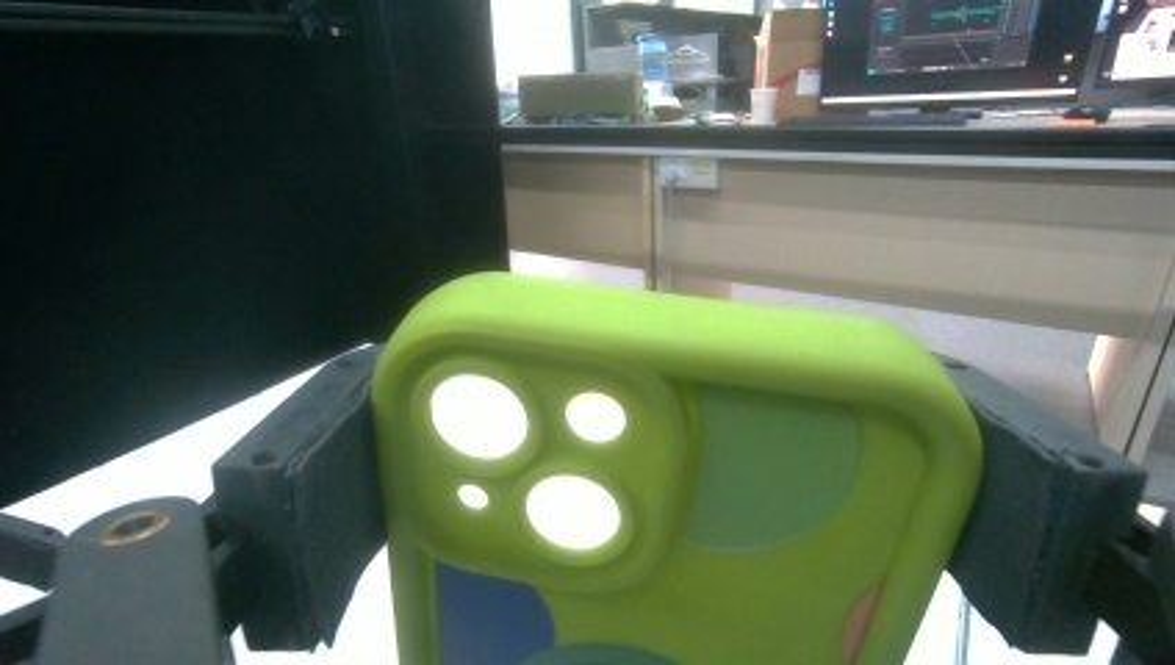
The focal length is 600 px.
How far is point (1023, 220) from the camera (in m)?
1.301
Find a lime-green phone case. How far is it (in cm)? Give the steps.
Pixel: (680, 466)
Endpoints: (381, 469), (979, 469)
Span in the image = 979 - 381 = 598 px
Real span ≈ 7.9 cm
Distance from the camera = focal length * real span / span in the image = 600 * 7.9 / 598 = 7.9 cm
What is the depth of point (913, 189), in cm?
139.2
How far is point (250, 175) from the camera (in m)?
1.268
